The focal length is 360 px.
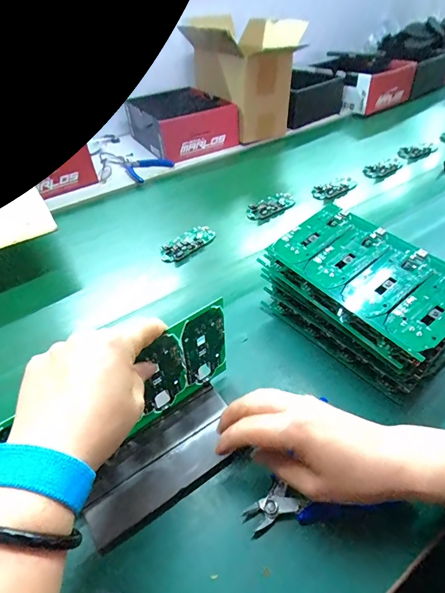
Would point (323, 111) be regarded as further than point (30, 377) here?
Yes

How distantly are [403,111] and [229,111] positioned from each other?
1.743ft

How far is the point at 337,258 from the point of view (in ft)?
1.229

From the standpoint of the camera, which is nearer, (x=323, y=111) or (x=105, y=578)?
(x=105, y=578)

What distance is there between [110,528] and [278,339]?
0.247 meters

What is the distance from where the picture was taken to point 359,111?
0.893 m

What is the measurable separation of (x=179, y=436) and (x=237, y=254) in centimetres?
61.3

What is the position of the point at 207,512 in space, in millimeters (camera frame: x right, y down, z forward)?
(-12, 181, 301)

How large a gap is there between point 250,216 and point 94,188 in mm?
322

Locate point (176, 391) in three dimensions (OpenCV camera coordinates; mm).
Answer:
(-43, 90, 339)

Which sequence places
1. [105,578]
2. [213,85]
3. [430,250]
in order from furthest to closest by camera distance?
[213,85] > [430,250] > [105,578]

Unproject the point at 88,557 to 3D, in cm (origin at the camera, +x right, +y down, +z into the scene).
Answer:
(-9.9, 19.4, 26.6)

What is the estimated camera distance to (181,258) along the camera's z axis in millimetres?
539

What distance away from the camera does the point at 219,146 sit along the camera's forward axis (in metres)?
0.782

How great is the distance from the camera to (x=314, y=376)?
0.379m

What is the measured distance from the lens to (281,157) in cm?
86.1

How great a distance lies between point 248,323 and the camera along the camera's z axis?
1.448 feet

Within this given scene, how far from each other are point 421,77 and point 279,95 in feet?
1.536

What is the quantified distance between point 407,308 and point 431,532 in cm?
17.6

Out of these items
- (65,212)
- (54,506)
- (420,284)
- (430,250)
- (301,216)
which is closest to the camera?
(54,506)

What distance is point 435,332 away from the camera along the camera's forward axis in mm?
309

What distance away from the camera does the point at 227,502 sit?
30.5 cm

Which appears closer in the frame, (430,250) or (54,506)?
(54,506)
